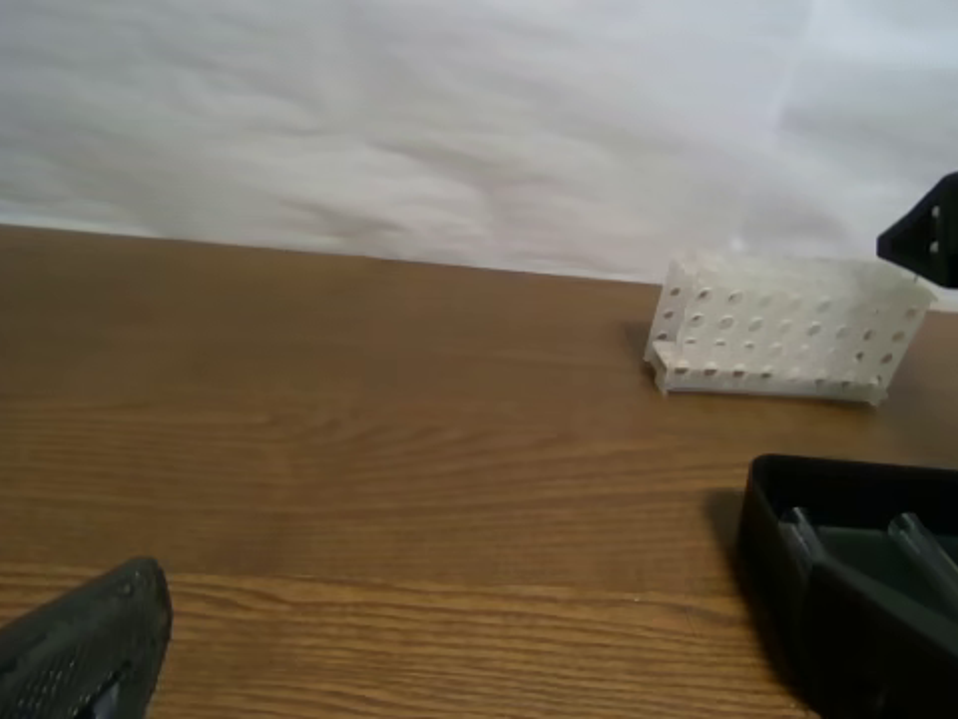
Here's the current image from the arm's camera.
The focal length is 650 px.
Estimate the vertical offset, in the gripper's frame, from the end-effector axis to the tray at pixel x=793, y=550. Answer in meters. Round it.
down: 0.13 meters

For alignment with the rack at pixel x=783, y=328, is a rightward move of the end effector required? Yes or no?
yes

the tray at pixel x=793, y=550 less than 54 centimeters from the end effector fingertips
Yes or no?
yes

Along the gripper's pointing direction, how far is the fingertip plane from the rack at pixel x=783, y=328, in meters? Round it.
approximately 0.35 meters

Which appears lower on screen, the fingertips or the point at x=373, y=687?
the point at x=373, y=687

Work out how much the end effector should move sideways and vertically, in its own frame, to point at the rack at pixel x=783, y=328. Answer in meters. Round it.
right: 0.20 meters, down: 0.11 meters

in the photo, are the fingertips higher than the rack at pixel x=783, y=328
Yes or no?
no

